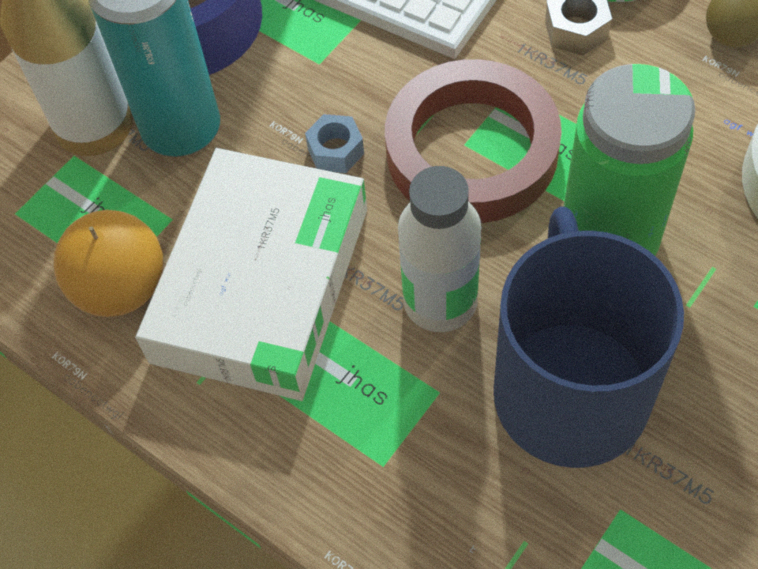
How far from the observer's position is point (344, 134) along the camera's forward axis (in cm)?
74.1

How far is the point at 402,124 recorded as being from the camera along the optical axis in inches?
28.35

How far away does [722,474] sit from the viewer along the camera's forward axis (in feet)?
2.051

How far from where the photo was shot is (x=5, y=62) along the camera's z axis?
0.793 meters

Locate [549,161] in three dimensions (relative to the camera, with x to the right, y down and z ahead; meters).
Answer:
(0.103, -0.074, 0.701)

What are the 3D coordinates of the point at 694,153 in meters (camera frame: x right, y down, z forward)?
(0.198, -0.082, 0.727)

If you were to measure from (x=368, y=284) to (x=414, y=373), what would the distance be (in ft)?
0.212

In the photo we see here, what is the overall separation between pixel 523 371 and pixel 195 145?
0.288 metres

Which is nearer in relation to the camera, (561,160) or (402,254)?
(402,254)

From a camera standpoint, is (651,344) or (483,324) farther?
(483,324)

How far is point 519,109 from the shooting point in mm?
736

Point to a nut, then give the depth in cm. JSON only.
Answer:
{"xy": [574, 32], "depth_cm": 75.4}

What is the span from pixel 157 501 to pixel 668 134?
94.7cm

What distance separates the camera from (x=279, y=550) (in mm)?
618

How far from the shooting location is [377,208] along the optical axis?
2.361 feet

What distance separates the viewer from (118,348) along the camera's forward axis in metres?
0.682

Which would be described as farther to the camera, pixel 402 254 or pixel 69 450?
pixel 69 450

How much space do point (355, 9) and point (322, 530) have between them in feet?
1.178
